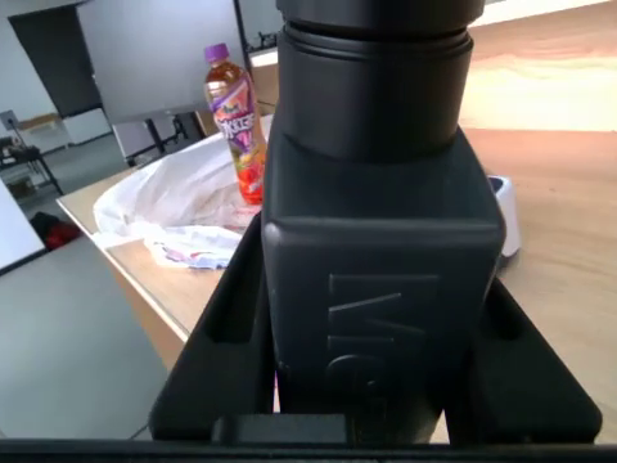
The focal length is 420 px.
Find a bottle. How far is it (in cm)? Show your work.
Location: (228, 82)
Endpoints: (219, 129), (260, 117)
Size in the image = sqrt((260 - 219)^2 + (129 - 117)^2) = 43 px
Real size ≈ 5.7 cm
Depth = focal length * real size / size in the image = 420 * 5.7 / 43 = 55.7 cm
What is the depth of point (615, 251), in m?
0.321
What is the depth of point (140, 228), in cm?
55.1
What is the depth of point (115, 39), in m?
1.003
